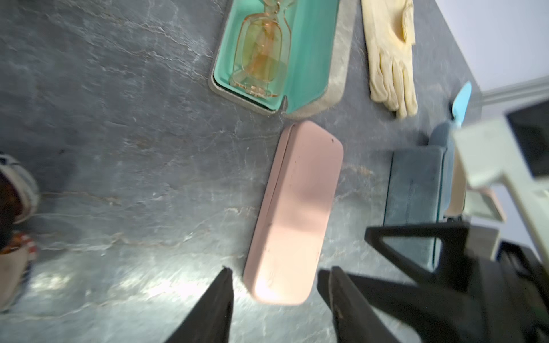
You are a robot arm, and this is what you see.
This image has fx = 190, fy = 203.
Operator: Tell me the sideways offset of the open teal-lined grey case @ (310,63) relative to the end effector. Give it in cm. Return JSON. Use signs: + is left.
Robot: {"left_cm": -2.8}
Operator: remaining fingertip advance to the open teal-lined grey case @ (310,63)? Give it in cm. Return JSON.
Robot: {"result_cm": 11.5}
Operator: How big a vertical shift, in the gripper's own frame, aims the gripper at the open teal-lined grey case @ (310,63)? Give it in cm. Return JSON. Use signs: + is up.
Robot: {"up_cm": 8.9}
